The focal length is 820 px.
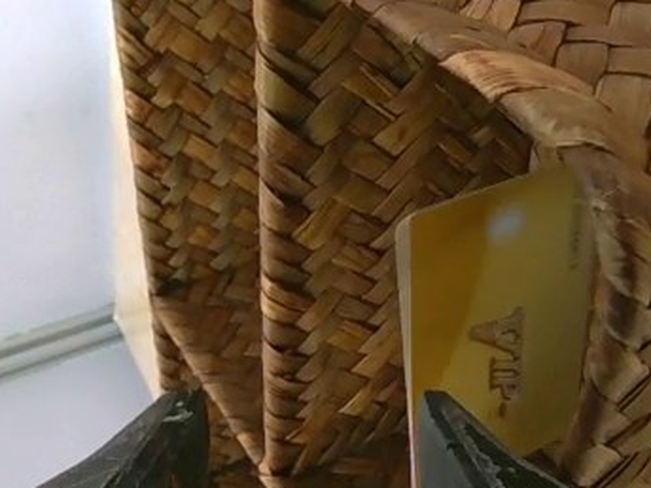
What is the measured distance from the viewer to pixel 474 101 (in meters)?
0.195

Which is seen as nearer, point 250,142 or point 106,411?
point 250,142

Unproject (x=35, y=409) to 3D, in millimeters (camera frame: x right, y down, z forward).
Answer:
(-282, 161, 787)

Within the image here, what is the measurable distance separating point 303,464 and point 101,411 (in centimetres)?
61.2

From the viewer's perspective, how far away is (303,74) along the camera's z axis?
0.547ft

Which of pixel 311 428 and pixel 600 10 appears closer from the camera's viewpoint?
pixel 600 10

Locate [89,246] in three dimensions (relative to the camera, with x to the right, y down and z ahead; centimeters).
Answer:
(-21.2, 0.3, 73.8)

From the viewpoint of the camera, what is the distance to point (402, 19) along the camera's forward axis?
4.53 inches

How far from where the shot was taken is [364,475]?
9.25 inches

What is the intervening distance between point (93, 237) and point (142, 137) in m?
0.494

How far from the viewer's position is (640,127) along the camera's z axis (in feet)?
0.313

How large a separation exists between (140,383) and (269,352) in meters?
0.652

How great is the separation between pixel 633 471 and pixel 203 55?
0.612ft

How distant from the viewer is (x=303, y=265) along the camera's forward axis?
19.4 centimetres

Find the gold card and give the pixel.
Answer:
[492, 309]

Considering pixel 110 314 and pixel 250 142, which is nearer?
pixel 250 142

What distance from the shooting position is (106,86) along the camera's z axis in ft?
1.958

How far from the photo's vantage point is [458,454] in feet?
0.369
